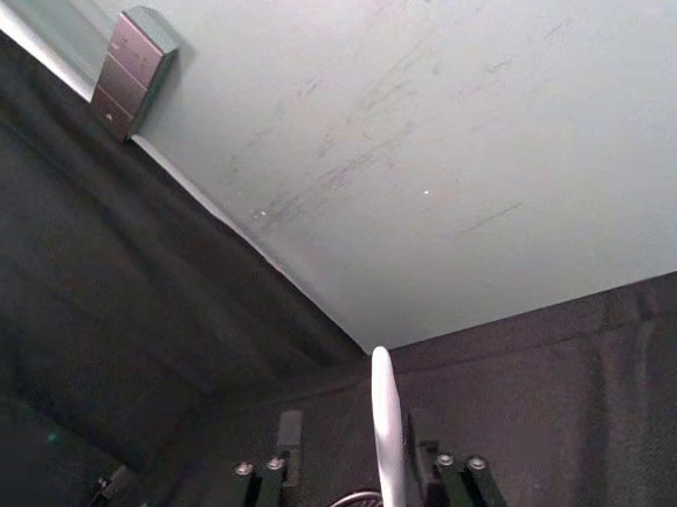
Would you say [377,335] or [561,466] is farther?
[377,335]

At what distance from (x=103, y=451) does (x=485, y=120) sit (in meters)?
0.85

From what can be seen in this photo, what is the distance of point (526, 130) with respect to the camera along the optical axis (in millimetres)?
608

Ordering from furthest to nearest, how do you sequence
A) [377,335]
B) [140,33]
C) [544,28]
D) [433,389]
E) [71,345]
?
1. [377,335]
2. [71,345]
3. [140,33]
4. [544,28]
5. [433,389]

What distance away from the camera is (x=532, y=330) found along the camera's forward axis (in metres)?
0.40

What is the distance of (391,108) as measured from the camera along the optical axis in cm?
66.3

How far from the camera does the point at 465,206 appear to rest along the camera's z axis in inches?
28.73

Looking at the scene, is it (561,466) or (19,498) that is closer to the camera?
(561,466)

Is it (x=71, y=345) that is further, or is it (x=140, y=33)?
(x=71, y=345)

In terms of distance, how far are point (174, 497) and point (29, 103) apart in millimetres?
728

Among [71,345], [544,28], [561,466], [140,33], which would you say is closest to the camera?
[561,466]

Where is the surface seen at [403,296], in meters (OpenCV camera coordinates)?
(0.133, 0.088, 0.947)

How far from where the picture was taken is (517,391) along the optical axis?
363 millimetres

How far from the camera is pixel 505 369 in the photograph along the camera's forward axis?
1.275ft

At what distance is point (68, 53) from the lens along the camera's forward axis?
83.3 cm

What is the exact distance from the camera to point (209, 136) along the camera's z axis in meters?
0.84

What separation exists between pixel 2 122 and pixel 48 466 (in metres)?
0.61

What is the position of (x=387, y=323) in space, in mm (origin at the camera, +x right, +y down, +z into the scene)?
(109, 156, 1035)

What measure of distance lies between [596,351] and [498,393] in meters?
0.09

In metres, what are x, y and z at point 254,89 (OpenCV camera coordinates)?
(-0.135, -0.262, 0.732)

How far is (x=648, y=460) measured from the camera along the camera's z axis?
10.04 inches

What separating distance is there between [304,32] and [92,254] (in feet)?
1.86

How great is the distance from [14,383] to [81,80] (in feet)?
1.85
